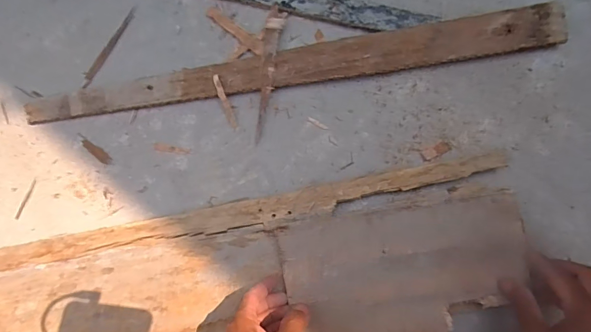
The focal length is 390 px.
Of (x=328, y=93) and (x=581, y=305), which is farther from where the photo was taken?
(x=328, y=93)

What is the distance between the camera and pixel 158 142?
51.3cm

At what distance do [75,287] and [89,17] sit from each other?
0.370m

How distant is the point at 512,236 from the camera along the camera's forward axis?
40.0 centimetres

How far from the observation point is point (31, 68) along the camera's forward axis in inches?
21.81

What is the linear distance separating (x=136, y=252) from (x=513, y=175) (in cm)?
46.0

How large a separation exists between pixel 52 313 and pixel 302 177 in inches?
14.40

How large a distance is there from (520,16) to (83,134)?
1.840 ft

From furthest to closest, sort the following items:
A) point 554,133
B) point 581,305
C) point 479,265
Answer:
point 554,133
point 479,265
point 581,305

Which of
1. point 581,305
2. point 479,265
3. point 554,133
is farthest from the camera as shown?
point 554,133

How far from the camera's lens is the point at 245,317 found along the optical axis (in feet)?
1.178

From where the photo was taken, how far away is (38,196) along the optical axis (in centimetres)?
52.4

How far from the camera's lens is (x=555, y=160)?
0.450m

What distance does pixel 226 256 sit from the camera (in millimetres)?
458

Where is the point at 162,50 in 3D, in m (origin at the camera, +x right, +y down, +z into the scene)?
(-0.180, -0.156, 0.532)

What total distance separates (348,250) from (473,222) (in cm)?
13.2

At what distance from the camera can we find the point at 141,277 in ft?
1.543

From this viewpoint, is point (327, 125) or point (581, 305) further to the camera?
point (327, 125)

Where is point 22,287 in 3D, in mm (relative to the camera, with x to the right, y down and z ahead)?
(-359, 160, 487)

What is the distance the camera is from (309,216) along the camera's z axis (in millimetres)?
452

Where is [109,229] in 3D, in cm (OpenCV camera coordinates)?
(-23.7, 8.1, 48.1)

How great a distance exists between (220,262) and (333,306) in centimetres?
14.3

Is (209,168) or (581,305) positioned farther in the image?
(209,168)
